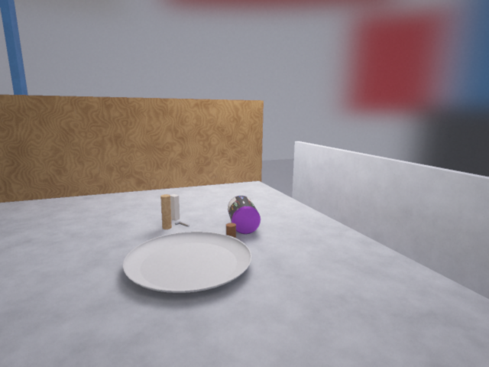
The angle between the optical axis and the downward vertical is 76 deg.
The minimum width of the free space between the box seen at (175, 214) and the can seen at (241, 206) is 13.7 cm.
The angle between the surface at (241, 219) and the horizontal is 90 deg.
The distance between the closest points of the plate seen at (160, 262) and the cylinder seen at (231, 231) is 1.0 cm.
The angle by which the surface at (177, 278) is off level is 0 deg.
